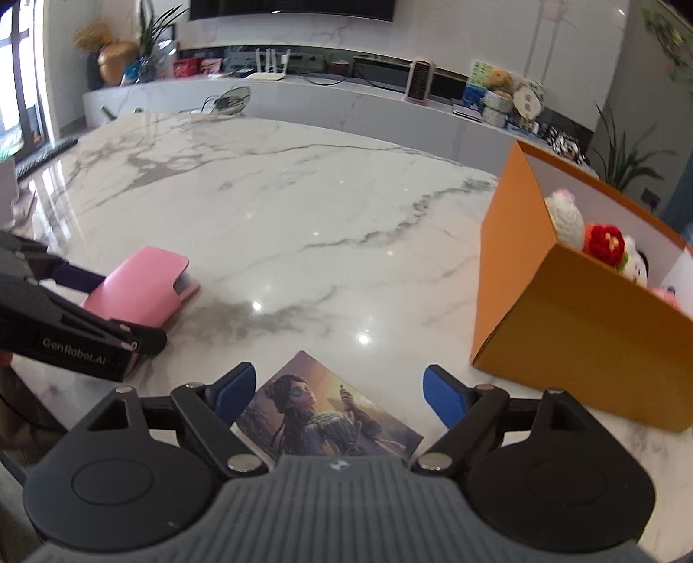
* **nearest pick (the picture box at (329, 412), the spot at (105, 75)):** The picture box at (329, 412)
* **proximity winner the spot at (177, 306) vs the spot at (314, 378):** The spot at (314, 378)
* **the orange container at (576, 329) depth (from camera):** 165 mm
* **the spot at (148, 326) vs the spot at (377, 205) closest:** The spot at (148, 326)
